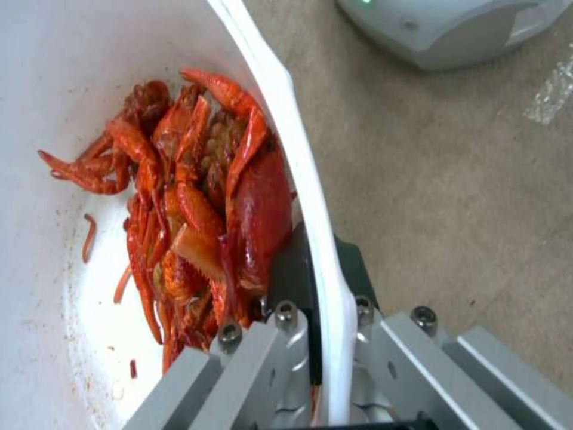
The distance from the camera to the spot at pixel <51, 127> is 0.17 m.
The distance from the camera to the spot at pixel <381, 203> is 0.66 m.
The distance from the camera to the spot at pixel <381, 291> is 0.66 m.
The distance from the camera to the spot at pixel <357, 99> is 0.68 m.
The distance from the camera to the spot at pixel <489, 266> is 0.58 m.
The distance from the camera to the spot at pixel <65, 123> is 0.17 m.
